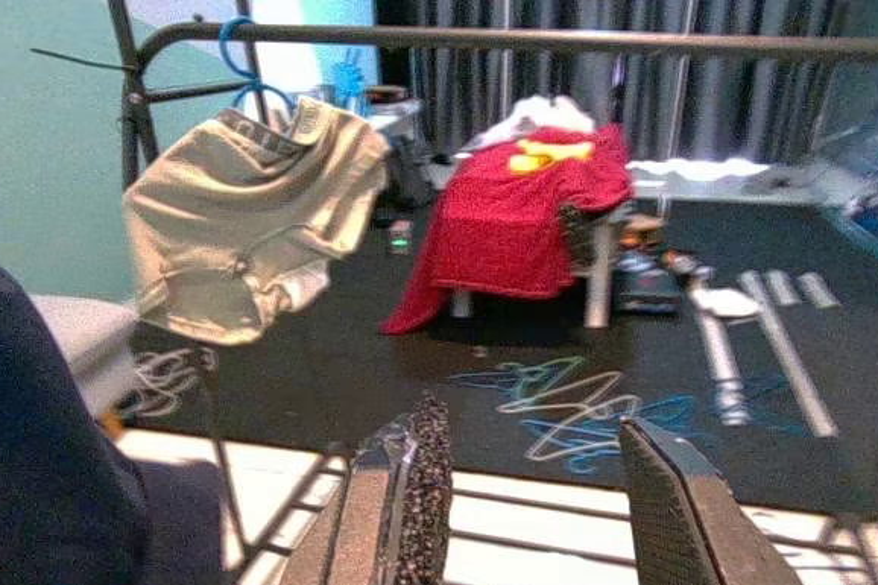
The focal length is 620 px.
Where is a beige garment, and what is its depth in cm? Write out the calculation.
Position in the image: (251, 211)
Edges: (143, 321), (351, 112)
Span in the image = sqrt((351 - 143)^2 + (321 - 112)^2) = 295 px
Actual span ≈ 31.9 cm
Distance from the camera = focal length * actual span / span in the image = 620 * 31.9 / 295 = 67.0 cm
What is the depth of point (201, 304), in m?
0.670
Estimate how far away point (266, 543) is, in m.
0.985
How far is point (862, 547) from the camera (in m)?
0.973
